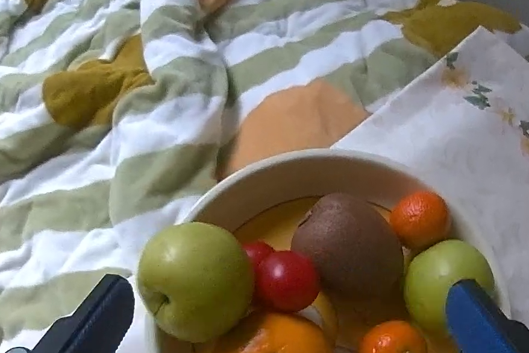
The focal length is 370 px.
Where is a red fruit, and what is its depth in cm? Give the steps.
Pixel: (288, 283)
Edges: (287, 250), (287, 311)
Apparent size = 311 − 250 = 61 px
True size ≈ 2.9 cm
Depth = focal length × true size ÷ apparent size = 370 × 2.9 ÷ 61 = 17.6 cm
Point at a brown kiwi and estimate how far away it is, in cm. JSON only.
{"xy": [355, 254], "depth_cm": 18.3}
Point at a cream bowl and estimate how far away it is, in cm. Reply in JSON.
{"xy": [269, 183], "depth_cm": 22.0}
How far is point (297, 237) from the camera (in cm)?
19.4
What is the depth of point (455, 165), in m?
0.267
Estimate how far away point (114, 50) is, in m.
0.553
